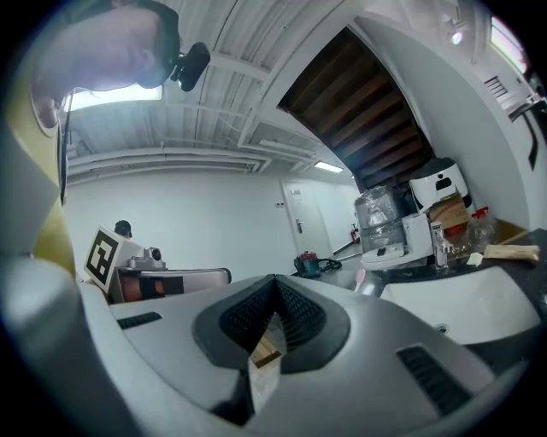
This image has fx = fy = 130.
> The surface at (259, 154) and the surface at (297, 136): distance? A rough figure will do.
84 centimetres
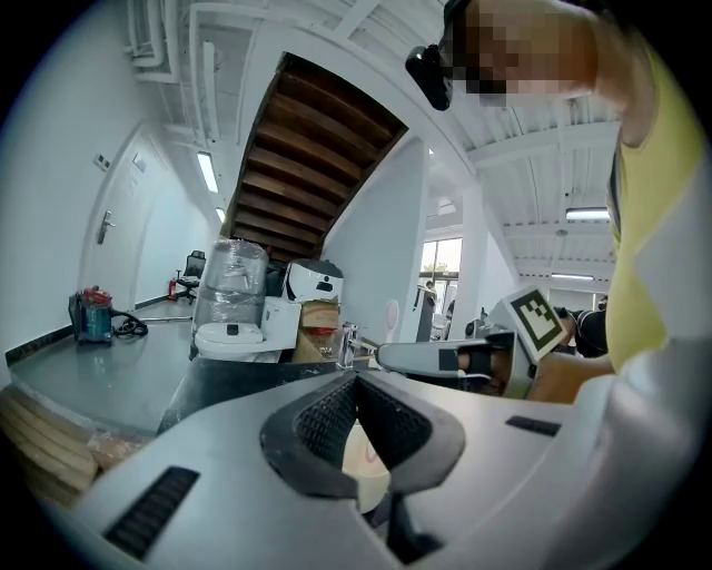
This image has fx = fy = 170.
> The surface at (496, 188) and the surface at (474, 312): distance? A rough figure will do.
179 centimetres
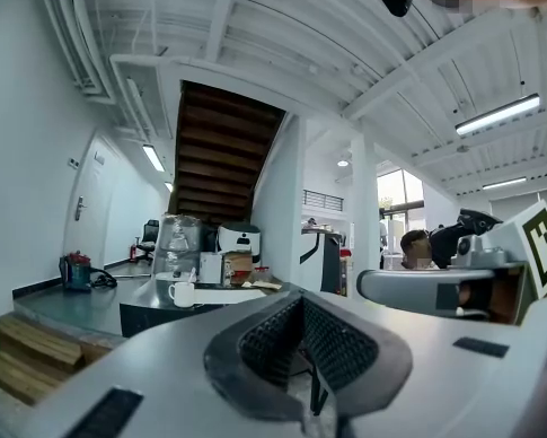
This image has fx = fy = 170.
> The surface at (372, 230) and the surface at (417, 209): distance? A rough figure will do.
567 centimetres
